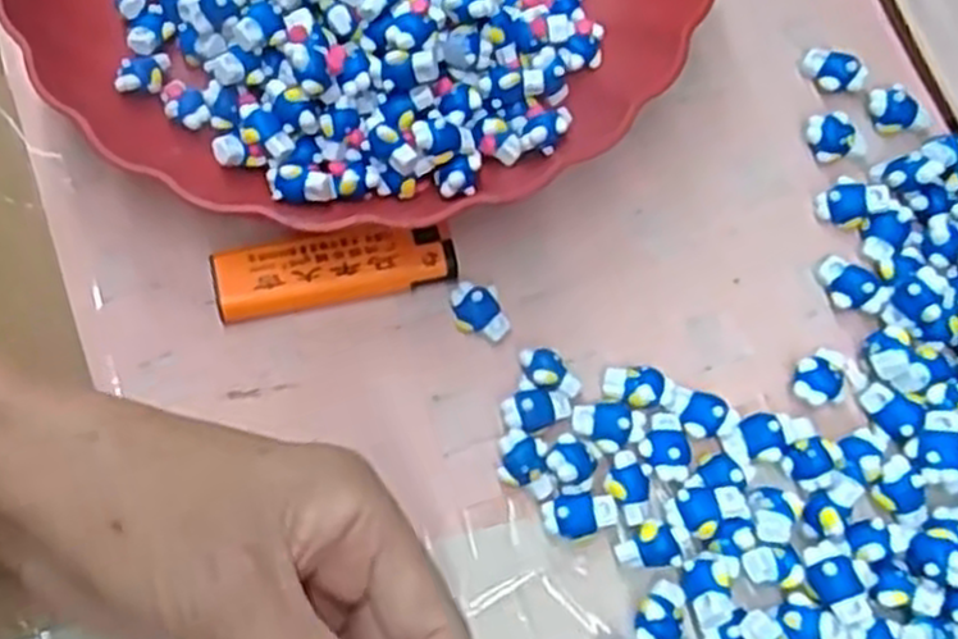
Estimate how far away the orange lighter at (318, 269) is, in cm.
32.1
